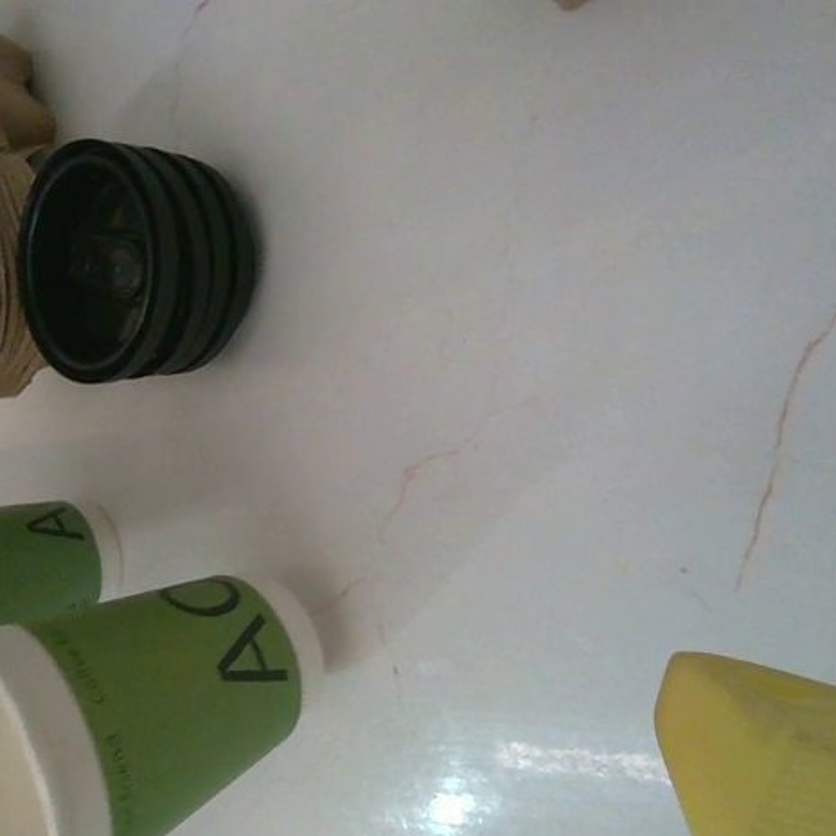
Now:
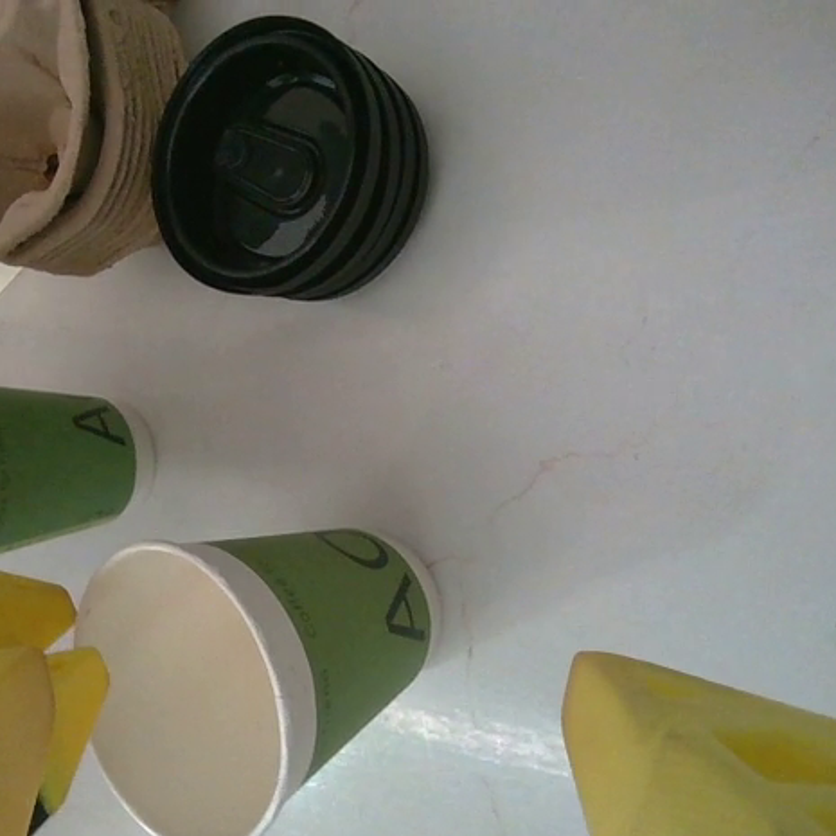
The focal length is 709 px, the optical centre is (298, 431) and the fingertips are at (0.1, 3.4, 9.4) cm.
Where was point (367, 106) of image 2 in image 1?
[151, 197]
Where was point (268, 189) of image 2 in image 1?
[114, 284]
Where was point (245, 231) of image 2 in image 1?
[109, 323]
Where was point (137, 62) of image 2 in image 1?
out of view
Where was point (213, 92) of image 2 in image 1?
[52, 214]
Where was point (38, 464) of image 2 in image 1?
out of view
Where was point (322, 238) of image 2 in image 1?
[146, 318]
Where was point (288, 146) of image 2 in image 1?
[121, 243]
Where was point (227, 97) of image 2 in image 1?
[69, 214]
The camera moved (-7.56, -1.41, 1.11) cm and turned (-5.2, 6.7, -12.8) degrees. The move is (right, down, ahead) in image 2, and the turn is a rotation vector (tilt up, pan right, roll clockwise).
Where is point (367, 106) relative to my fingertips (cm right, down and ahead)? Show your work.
Same point in image 1: (151, 197)
Lens distortion: small
Without the rotation = (151, 197) rotated by (5.2, -6.7, 12.8) degrees = (123, 77)
Shift in x = 123 - 367 = -244 px
Pixels from centre = 123 - 298 = -175 px
Depth = (focal length × move right - pixels from centre × move ahead) / shift = (709 × (-7.56) - (-175) × 1.11) / (-244) = (-5360.04 - (-194.25)) / (-244) = -5165.79 / (-244) = 21.2 cm
Right of the camera = (x - centre x) × depth / focal length = (367 - 298) × 21.2 / 709 = 2.1 cm
Down from the camera = (y - centre y) × depth / focal length = (106 - 431) × 21.2 / 709 = -9.7 cm
Offset = (right, down, depth) - fingertips = (2.1, -9.7, 21.2) - (0.1, 3.4, 9.4) = (2.0, -13.1, 11.8) cm
Is that point where the fingertips would close? no
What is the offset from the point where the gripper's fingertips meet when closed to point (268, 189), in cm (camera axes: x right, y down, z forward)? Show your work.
Same point in image 1: (114, 284)
Lens distortion: small
Without the rotation = (114, 284) rotated by (5.2, -6.7, 12.8) degrees = (64, 160)
Shift in x = 64 - 268 = -204 px
Pixels from centre = 64 - 298 = -234 px
Depth = (focal length × move right - pixels from centre × move ahead) / shift = (709 × (-7.56) - (-234) × 1.11) / (-204) = (-5360.04 - (-259.74)) / (-204) = -5100.3 / (-204) = 25.0 cm
Right of the camera = (x - centre x) × depth / focal length = (268 - 298) × 25.0 / 709 = -1.1 cm
Down from the camera = (y - centre y) × depth / focal length = (189 - 431) × 25.0 / 709 = -8.5 cm
Offset = (right, down, depth) - fingertips = (-1.1, -8.5, 25.0) - (0.1, 3.4, 9.4) = (-1.2, -11.9, 15.6) cm
Is that point where the fingertips would close? no
